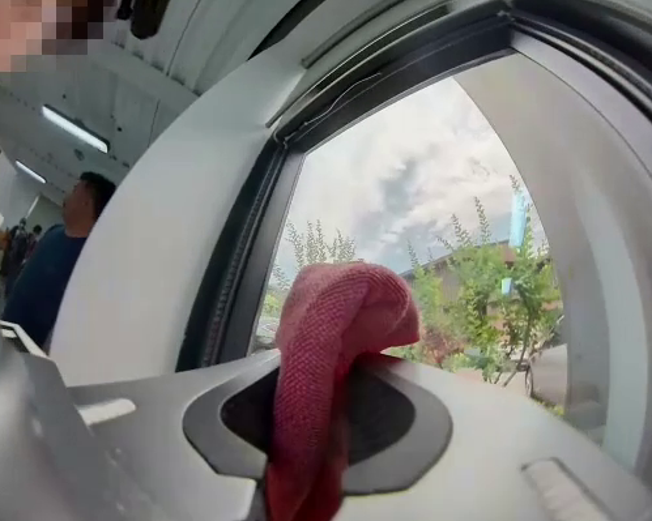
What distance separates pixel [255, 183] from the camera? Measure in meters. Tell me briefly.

From the lens, pixel [255, 183] is about 0.483 meters away.

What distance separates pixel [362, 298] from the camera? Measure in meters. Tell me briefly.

From the lens, pixel [362, 298] is about 0.072 meters away.

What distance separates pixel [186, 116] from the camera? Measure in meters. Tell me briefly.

From the lens, pixel [186, 116] is about 0.367 meters away.

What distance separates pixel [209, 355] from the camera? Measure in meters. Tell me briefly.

From the lens, pixel [209, 355] is about 0.324 meters away.

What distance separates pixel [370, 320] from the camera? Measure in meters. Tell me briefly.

From the lens, pixel [370, 320] is about 0.078 meters away.

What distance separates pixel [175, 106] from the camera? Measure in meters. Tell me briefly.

From the lens, pixel [175, 106] is about 1.140 meters away.

